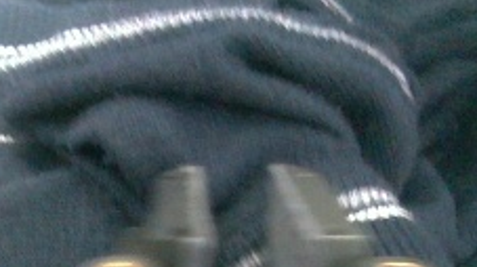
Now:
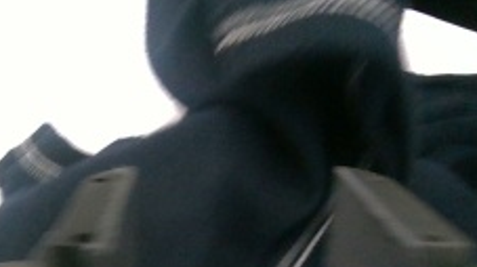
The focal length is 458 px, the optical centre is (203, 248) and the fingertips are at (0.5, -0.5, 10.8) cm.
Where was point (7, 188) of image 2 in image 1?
out of view
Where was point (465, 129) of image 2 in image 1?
[470, 37]
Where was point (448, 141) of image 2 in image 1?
[449, 53]
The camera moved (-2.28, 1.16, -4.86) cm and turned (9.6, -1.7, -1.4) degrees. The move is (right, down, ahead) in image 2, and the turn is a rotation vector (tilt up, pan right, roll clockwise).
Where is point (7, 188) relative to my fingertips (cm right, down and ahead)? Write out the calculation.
Same point in image 1: out of view, so can't triangulate
Depth: about 24.1 cm
Right of the camera = (x - centre x) * depth / focal length = (7 - 203) * 24.1 / 458 = -10.3 cm
Down from the camera = (y - centre y) * depth / focal length = (188 - 248) * 24.1 / 458 = -3.2 cm
Offset = (right, down, depth) - fingertips = (-10.3, -3.2, 24.1) - (0.5, -0.5, 10.8) = (-10.8, -2.7, 13.3) cm
Between the fingers? no
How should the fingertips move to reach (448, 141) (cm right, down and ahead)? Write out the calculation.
Same point in image 1: (449, 53)
Lens distortion: small
Corrected for the turn = (449, 53) rotated by (-9.6, 1.7, 1.4) degrees = (457, 142)
Disparity in x = 457 - 448 = 9 px, too small to triangulate
Depth: about 28.5 cm
Right of the camera: about 15.4 cm
Down from the camera: about -6.7 cm
Offset = (right, down, depth) - fingertips = (15.4, -6.7, 28.5) - (0.5, -0.5, 10.8) = (14.9, -6.2, 17.7) cm
Between the fingers? no
